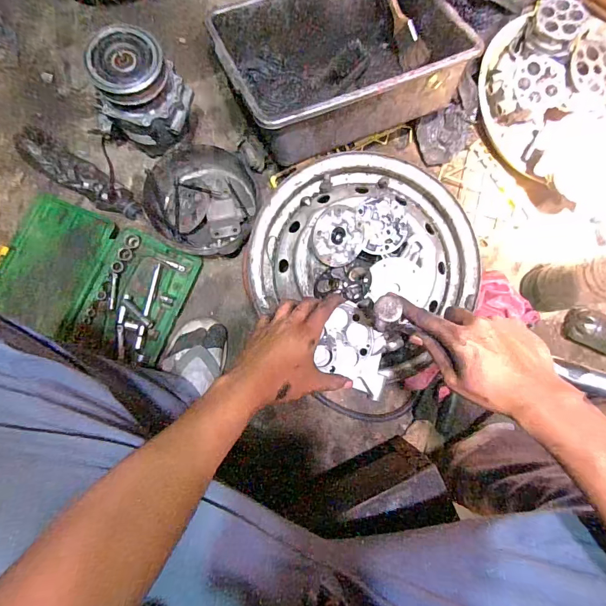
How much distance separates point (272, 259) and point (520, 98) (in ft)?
1.793

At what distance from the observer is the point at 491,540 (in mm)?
380

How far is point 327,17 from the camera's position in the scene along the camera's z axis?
73.1 centimetres

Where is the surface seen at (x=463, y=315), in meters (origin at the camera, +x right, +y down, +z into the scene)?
(0.161, 0.012, 0.386)

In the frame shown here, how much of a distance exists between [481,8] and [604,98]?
312 millimetres

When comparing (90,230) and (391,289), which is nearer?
(391,289)

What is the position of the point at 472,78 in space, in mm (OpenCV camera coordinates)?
(324, -429, 724)

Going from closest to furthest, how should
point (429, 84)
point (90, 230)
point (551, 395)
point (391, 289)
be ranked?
point (551, 395)
point (391, 289)
point (429, 84)
point (90, 230)

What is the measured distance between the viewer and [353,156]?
0.617 meters

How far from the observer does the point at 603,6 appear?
0.724 m

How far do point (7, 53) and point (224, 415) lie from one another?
33.84 inches

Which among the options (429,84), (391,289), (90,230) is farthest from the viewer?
(90,230)

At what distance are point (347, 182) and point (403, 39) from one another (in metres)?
0.329

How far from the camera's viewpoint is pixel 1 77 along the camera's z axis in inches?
30.00

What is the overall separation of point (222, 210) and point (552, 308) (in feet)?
2.038

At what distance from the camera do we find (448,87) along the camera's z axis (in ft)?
2.132

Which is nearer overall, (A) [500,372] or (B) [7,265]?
(A) [500,372]

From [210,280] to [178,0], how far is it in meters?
0.578

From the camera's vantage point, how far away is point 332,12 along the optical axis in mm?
728

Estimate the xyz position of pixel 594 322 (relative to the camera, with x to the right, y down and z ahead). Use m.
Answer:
(0.523, 0.034, 0.679)

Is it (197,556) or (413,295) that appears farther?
(413,295)

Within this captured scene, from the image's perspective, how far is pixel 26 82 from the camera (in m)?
0.762

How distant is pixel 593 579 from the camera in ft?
1.034
